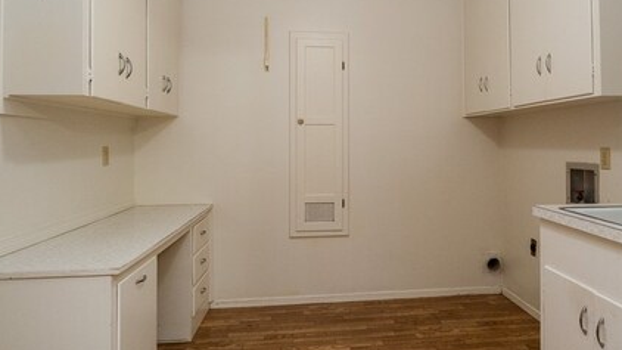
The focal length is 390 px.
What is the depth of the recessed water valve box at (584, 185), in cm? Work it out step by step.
Opposite edges: (582, 162), (582, 203)
True span ≈ 23.9 cm
Span in pixels = 203 − 162 = 41 px
Depth = focal length × true span / span in pixels = 390 × 23.9 / 41 = 227.3 cm
